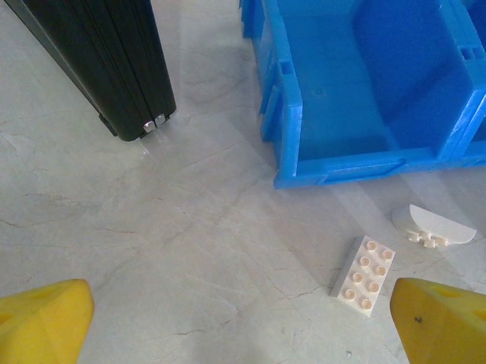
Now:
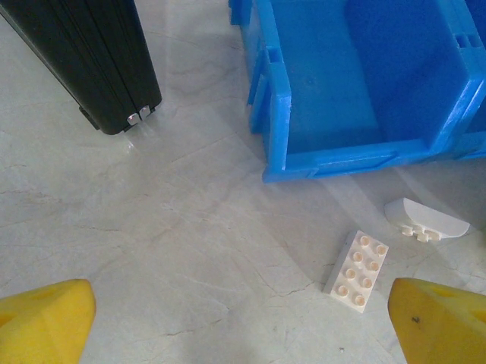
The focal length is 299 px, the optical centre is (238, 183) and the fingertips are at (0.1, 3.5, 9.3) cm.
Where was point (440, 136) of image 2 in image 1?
[447, 145]
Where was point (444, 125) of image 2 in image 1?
[451, 133]
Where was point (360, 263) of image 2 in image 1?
[367, 267]
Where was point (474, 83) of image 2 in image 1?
[479, 93]
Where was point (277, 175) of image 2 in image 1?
[288, 181]
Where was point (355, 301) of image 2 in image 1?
[361, 304]
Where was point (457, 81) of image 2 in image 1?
[463, 91]
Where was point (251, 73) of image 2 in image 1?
[263, 84]
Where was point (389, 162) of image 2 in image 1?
[397, 170]
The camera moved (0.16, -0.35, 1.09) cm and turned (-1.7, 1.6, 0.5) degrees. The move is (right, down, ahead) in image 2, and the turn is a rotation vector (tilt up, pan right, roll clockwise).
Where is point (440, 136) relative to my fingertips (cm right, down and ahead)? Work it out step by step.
Match in image 1: (447, 145)
Lens distortion: small
With the camera's turn undone = (447, 145) rotated by (1.7, -1.6, -0.5) degrees = (435, 135)
Parallax in x = 435 − 440 = -5 px, too small to triangulate
Depth ≈ 23.7 cm
Right of the camera ≈ 16.2 cm
Down from the camera ≈ -3.7 cm
From the fingertips = (right, down, depth) − fingertips = (16.2, -3.7, 23.7) − (0.1, 3.5, 9.3) = (16.1, -7.2, 14.4) cm
Between the fingers? no
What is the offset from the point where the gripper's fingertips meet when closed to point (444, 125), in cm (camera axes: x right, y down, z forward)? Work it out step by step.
Match in image 1: (451, 133)
Lens distortion: small
With the camera's turn undone = (451, 133) rotated by (1.7, -1.6, -0.5) degrees = (439, 123)
Parallax in x = 439 − 444 = -5 px, too small to triangulate
Depth ≈ 22.9 cm
Right of the camera ≈ 16.0 cm
Down from the camera ≈ -4.5 cm
From the fingertips = (right, down, depth) − fingertips = (16.0, -4.5, 22.9) − (0.1, 3.5, 9.3) = (15.9, -8.0, 13.6) cm
Between the fingers? no
